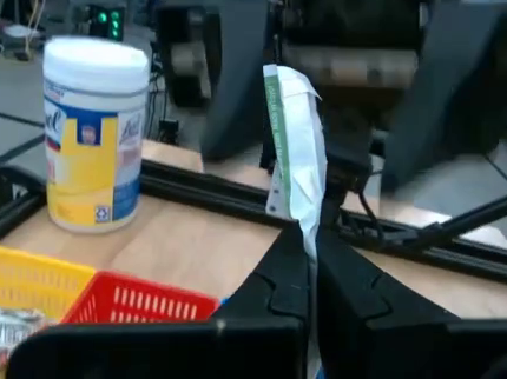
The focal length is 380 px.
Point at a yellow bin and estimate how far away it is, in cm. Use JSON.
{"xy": [27, 279], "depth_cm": 33.8}
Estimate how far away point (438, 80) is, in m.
0.111
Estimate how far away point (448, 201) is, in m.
2.832
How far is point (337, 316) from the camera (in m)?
0.072
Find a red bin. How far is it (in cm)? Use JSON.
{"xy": [139, 300], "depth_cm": 34.0}
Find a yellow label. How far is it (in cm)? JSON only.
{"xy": [96, 134], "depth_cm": 40.0}
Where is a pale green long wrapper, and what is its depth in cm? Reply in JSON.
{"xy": [294, 144], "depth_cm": 9.9}
